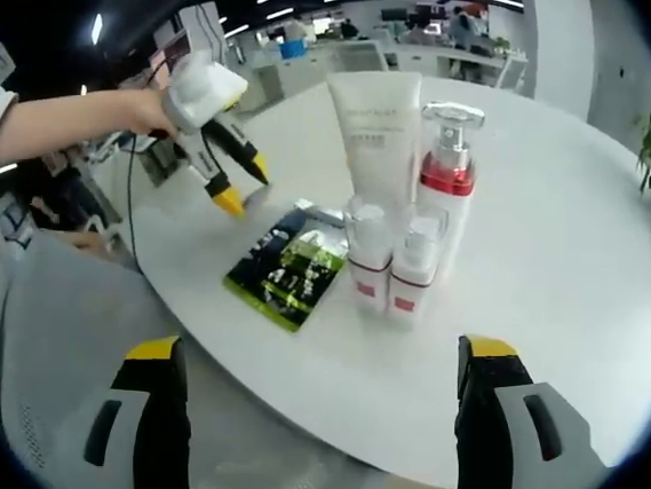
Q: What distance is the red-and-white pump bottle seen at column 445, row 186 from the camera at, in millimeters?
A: Roughly 136 mm from the viewpoint.
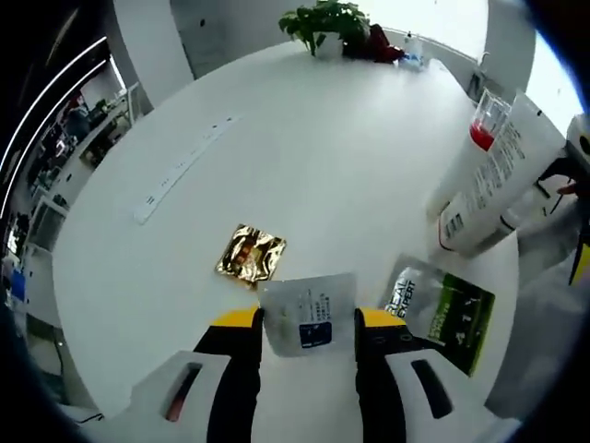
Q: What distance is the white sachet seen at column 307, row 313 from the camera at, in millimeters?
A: Roughly 112 mm from the viewpoint.
